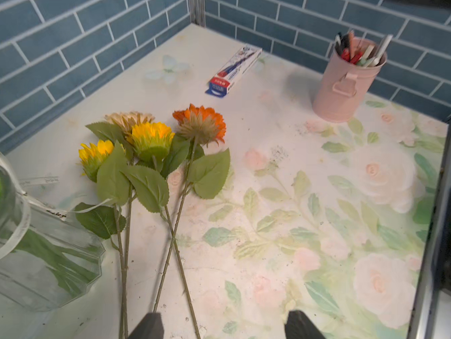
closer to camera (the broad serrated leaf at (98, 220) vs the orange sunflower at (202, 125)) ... the broad serrated leaf
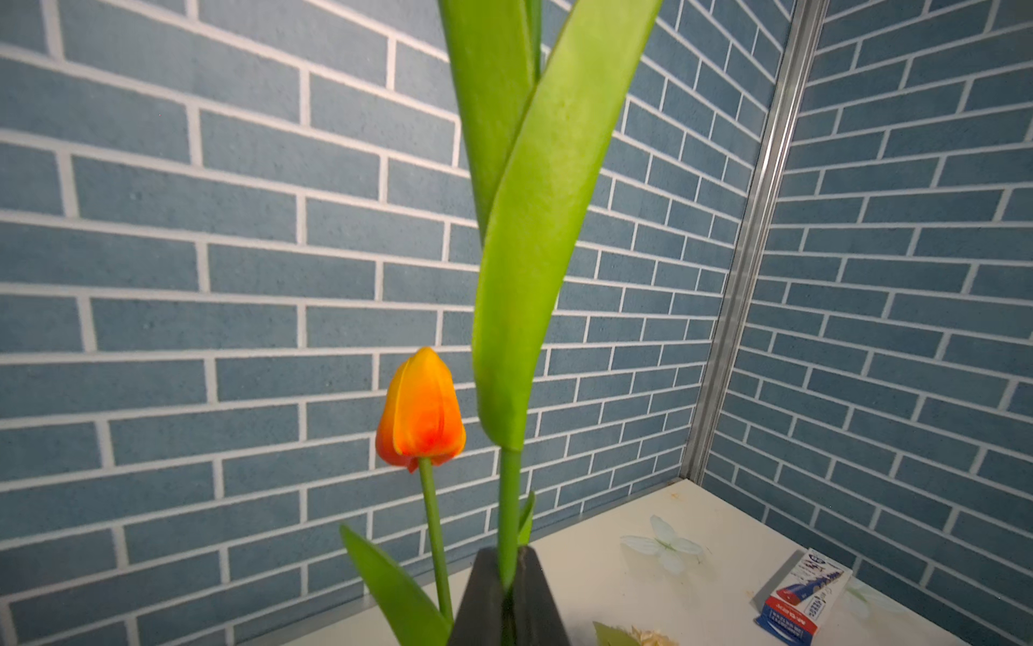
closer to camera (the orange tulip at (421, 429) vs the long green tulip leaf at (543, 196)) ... the long green tulip leaf
